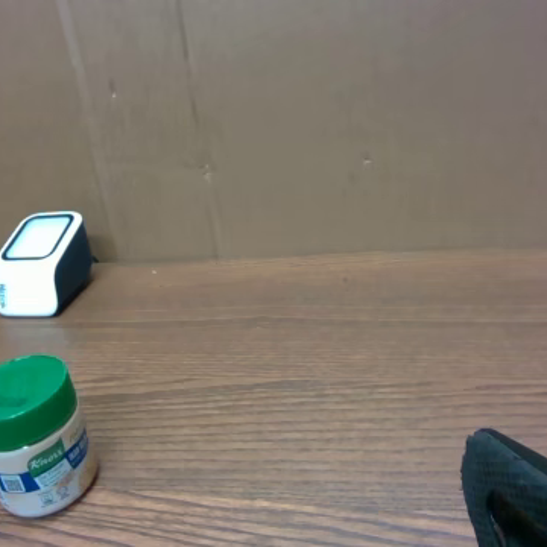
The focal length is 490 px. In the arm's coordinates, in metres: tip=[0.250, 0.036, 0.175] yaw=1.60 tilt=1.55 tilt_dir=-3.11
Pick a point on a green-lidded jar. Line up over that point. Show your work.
Green-lidded jar: pixel (17, 403)
Where the gripper would land: below the picture
Error right in the picture ≈ -0.140 m
Error up in the picture ≈ 0.157 m
Picture right, in the arm's axes = (cos(yaw), sin(yaw)) = (cos(1.60), sin(1.60)) = (-0.029, 1.000)
Picture up, in the arm's axes = (-sin(yaw), cos(yaw)) = (-1.000, -0.029)
Move = error right × picture right + error up × picture up = -0.140 × (-0.029, 1.000) + 0.157 × (-1.000, -0.029) = (-0.153, -0.145) m
New position = tip + move = (0.250, 0.036) + (-0.153, -0.145) = (0.097, -0.109) m
Length of the move = √((-0.153)² + (-0.145)²) = 0.211 m
Already lined up (within 0.02 m)? 0.211 ≥ 0.02, so no
